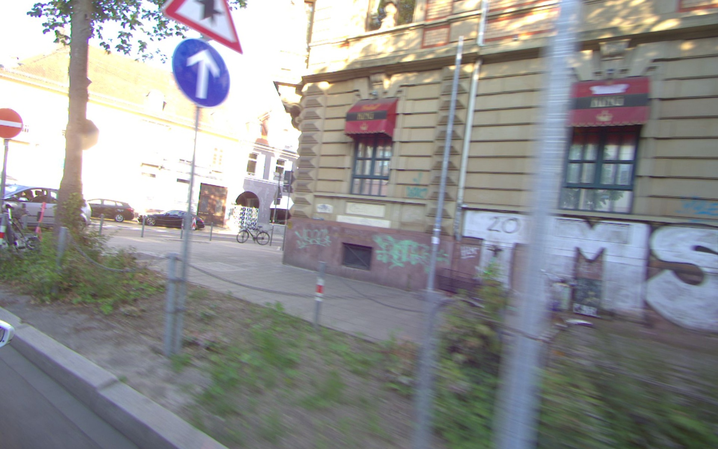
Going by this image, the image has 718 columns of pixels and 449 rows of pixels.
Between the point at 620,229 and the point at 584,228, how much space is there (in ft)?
1.76

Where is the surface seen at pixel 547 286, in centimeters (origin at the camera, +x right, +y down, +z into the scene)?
(96, 25, 189)

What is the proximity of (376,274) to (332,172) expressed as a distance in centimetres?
290

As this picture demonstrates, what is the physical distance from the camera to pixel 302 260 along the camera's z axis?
32.3 ft

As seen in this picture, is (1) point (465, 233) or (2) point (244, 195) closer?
(1) point (465, 233)

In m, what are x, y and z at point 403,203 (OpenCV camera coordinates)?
(1.00, -0.70, 8.64)

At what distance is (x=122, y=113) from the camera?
96.1ft

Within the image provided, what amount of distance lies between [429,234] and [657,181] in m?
4.08

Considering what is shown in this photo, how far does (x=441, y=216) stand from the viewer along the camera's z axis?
7.65 meters

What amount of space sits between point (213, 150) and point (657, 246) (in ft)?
112

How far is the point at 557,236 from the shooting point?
6.25 ft

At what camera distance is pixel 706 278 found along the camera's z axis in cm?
577

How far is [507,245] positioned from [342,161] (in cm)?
451

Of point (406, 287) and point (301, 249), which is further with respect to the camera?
point (301, 249)

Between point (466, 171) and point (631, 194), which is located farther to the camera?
point (466, 171)

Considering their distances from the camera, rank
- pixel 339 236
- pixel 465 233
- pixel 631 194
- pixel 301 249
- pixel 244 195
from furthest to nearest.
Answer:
pixel 244 195 > pixel 301 249 > pixel 339 236 > pixel 465 233 > pixel 631 194

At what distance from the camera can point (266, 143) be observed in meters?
36.0

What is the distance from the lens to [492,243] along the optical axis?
754 centimetres

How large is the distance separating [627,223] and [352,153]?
5999 mm

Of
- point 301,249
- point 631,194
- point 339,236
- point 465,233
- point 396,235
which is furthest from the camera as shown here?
point 301,249

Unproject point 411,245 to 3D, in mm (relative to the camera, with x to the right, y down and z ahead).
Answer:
(1143, 226, 8259)

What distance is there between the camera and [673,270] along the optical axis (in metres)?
5.98

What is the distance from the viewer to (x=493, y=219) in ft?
24.9
